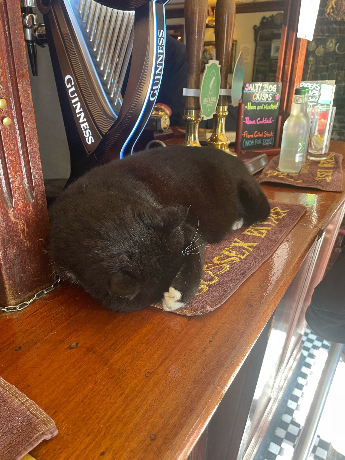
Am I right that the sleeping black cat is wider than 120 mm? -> Yep.
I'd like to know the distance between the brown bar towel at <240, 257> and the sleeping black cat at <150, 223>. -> Around 180 mm.
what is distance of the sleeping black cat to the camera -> Around 606 mm.
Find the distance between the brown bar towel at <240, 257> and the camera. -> Around 683 mm.
